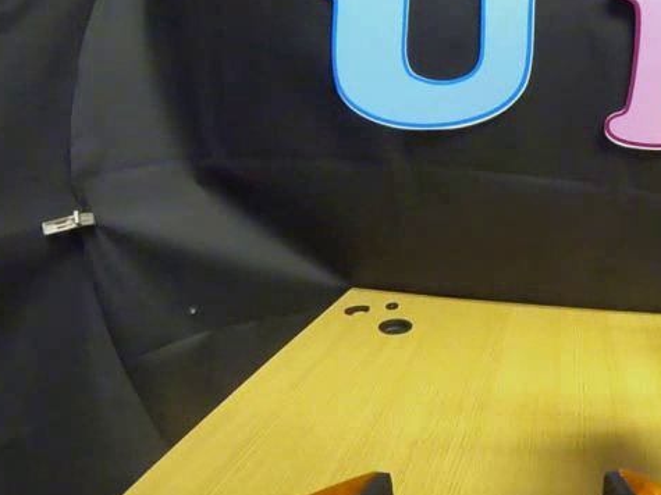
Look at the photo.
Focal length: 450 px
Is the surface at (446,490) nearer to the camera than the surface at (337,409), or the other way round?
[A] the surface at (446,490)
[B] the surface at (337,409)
[A]
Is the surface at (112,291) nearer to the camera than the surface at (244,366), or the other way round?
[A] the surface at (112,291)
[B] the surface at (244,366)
[A]
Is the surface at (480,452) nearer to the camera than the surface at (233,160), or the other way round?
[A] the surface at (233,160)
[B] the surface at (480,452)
[B]
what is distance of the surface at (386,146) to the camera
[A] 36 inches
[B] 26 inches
[B]
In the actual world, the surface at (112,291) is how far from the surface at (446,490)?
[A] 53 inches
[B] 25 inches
[B]
